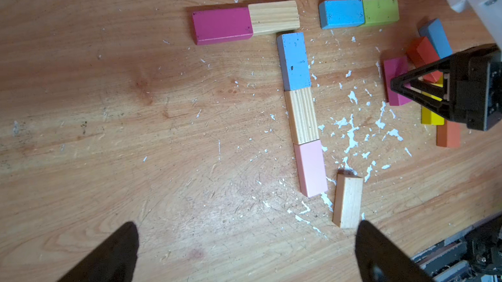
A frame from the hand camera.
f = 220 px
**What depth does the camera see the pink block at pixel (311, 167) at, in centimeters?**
Close to 25.5 cm.

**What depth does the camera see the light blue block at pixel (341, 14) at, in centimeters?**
Close to 26.9 cm.

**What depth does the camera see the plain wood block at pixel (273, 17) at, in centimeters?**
Close to 24.2 cm.

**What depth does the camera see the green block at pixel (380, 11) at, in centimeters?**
Close to 28.8 cm.

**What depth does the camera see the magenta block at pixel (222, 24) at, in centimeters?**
Close to 22.2 cm.

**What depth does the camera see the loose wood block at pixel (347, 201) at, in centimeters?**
Close to 27.2 cm.

